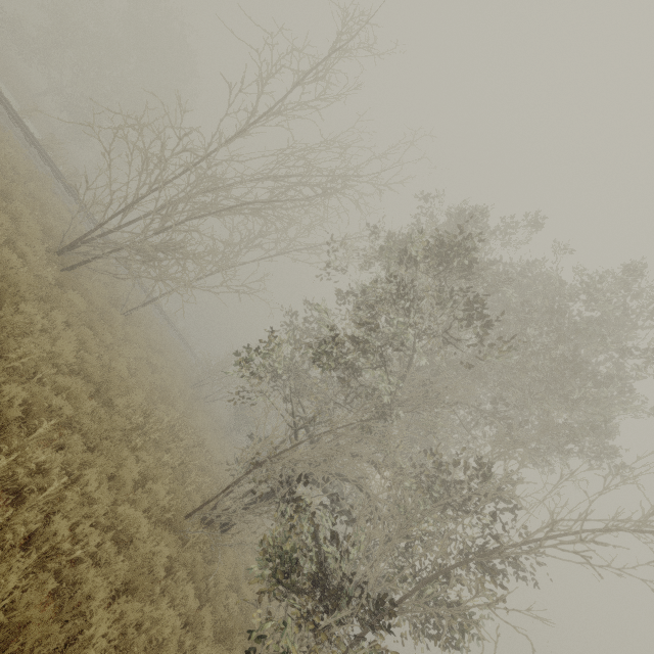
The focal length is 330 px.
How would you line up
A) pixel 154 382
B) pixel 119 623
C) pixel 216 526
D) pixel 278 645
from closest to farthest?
1. pixel 119 623
2. pixel 278 645
3. pixel 216 526
4. pixel 154 382

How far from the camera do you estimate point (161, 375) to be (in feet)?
54.0

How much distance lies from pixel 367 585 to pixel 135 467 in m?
5.64

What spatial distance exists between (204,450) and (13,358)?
1119cm

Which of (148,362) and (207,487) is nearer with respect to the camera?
(207,487)

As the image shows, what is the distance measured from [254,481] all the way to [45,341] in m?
5.95

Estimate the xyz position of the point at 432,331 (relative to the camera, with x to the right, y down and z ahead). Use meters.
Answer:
(2.84, 0.12, 8.78)

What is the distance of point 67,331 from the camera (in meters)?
8.46

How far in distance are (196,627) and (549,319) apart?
12.2 meters

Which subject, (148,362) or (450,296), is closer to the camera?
(450,296)

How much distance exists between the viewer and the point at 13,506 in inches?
175

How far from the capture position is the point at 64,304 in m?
9.28

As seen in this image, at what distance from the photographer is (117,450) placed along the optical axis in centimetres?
753

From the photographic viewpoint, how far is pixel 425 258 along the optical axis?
328 inches

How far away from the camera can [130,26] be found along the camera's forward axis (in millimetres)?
31078

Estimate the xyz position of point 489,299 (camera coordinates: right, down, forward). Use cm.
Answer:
(759, -126, 1522)

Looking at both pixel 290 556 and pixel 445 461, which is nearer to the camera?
pixel 290 556

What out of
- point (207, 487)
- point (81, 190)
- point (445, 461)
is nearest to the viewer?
point (445, 461)

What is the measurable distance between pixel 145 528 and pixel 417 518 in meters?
5.91

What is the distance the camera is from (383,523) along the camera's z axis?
10.0 metres

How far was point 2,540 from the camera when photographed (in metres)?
3.75

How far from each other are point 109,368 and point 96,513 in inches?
220
